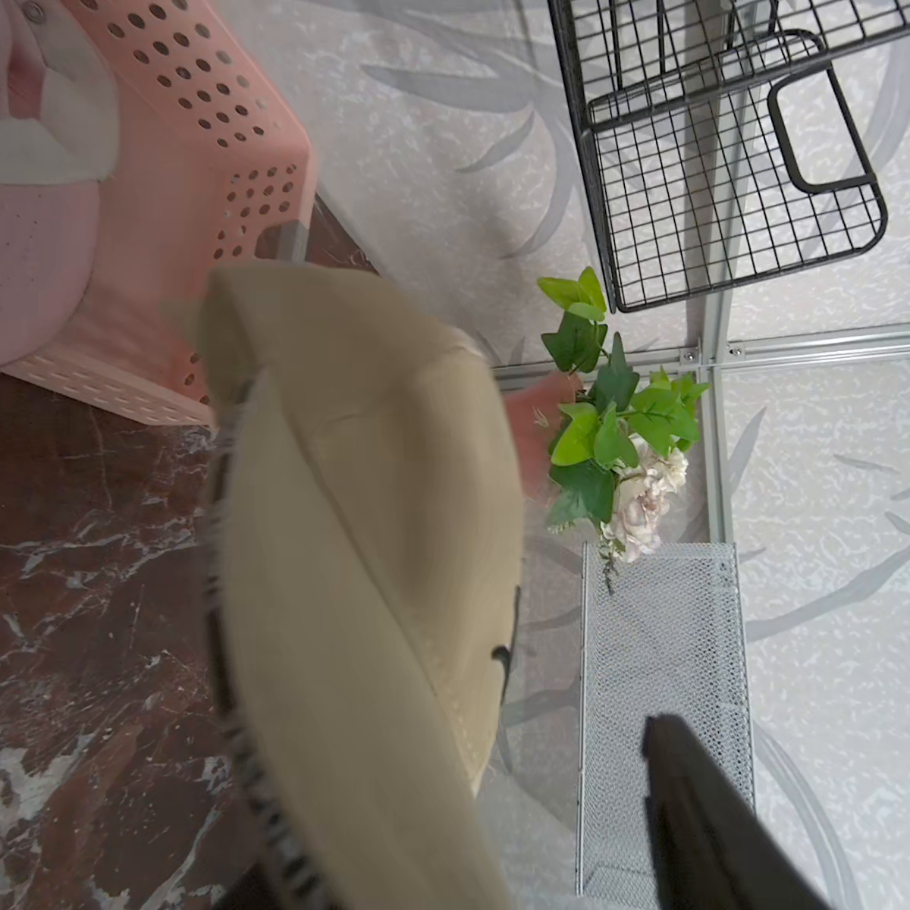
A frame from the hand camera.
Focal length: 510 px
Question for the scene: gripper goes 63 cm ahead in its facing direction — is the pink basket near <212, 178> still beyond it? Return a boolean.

false

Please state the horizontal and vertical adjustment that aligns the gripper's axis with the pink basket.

left by 22.3 cm and up by 8.7 cm

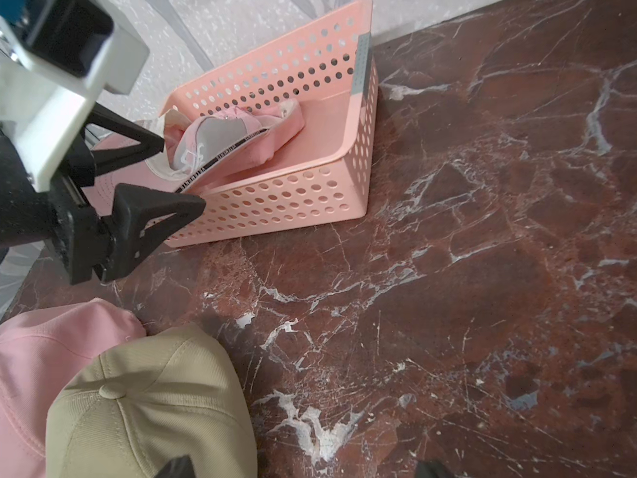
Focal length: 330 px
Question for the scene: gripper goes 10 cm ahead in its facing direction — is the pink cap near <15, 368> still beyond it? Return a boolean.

true

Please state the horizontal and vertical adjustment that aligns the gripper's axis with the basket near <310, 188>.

right by 0.5 cm and up by 3.0 cm

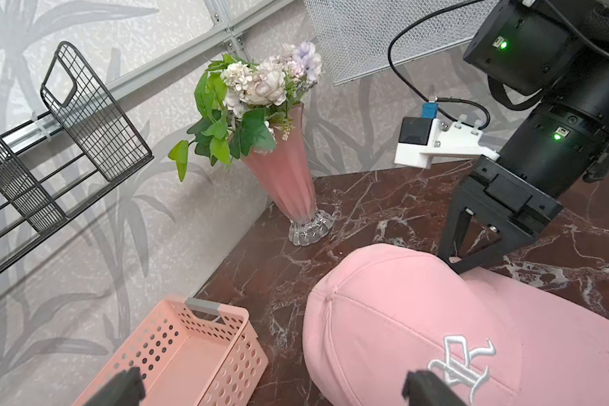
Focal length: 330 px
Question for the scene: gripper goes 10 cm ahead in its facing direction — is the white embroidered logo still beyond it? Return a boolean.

false

